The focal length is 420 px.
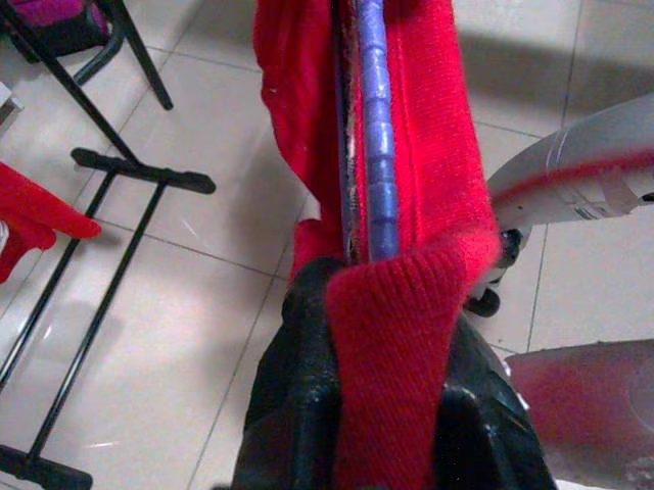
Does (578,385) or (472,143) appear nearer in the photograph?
(472,143)

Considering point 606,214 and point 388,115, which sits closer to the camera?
point 388,115

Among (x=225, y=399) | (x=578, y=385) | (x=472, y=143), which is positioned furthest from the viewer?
(x=225, y=399)

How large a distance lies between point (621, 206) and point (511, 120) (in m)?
0.703

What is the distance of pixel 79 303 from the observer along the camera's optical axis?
2.990ft

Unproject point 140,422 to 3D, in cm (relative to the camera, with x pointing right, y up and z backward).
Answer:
(-36.9, -34.0, -80.6)

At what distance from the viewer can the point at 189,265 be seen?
0.923 m

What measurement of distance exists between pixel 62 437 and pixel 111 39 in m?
1.048

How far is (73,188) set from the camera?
1.039m

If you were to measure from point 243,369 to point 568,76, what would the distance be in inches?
41.90

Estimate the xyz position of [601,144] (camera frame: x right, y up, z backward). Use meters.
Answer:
(0.248, 0.095, -0.376)

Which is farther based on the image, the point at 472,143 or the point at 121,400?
the point at 121,400

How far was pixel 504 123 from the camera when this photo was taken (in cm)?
101.4

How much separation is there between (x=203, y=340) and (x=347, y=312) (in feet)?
2.801

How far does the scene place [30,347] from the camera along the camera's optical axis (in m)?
0.877

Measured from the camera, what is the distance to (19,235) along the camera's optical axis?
0.706m

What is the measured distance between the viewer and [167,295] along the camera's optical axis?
0.902 m

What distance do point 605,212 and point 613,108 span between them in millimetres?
99

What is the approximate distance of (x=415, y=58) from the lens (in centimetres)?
9.7

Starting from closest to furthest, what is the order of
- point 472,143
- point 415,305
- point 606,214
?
point 415,305 → point 472,143 → point 606,214

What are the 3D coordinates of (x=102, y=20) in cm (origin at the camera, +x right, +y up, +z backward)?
(-64.6, 64.7, -116.9)

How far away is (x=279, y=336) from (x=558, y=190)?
17.25 inches

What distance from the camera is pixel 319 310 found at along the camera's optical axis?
6.7 cm
